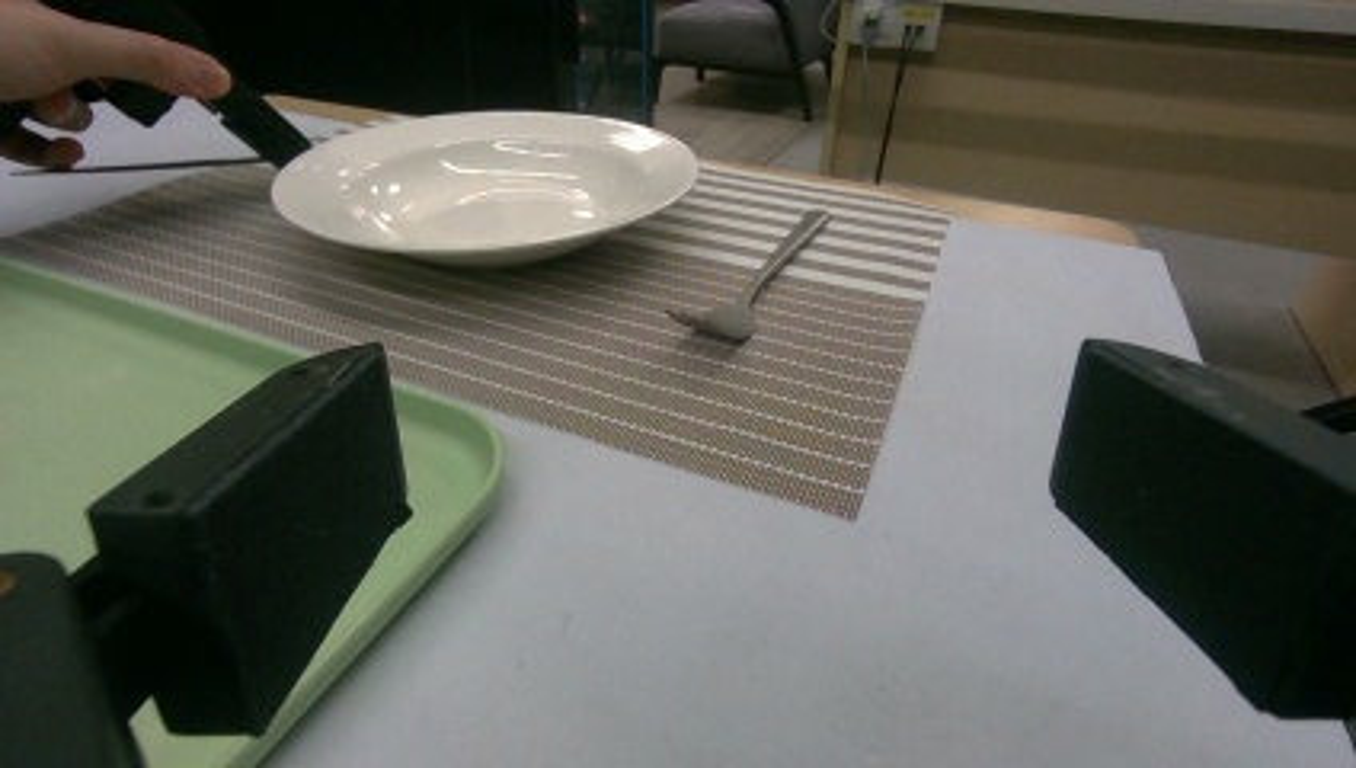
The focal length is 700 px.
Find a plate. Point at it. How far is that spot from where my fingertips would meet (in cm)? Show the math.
Where the fingertips would meet: at (731, 424), depth ≈ 11.2 cm
Plate: at (481, 177), depth ≈ 41.9 cm
Ahead = object depth - fingertip depth = 41.9 - 11.2 = 30.7 cm
Right of the fingertips ≈ -12.7 cm
Down from the fingertips ≈ -13.1 cm
Straight-line distance = sqrt(ahead^2 + right^2 + down^2) = sqrt(30.7^2 + (-12.7)^2 + (-13.1)^2) = 35.7 cm
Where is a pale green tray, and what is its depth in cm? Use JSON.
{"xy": [97, 369], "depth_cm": 26.1}
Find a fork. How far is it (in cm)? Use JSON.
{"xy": [753, 289], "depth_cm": 32.6}
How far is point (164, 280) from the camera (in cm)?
32.7
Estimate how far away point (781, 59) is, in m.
2.980
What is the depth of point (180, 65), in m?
0.332
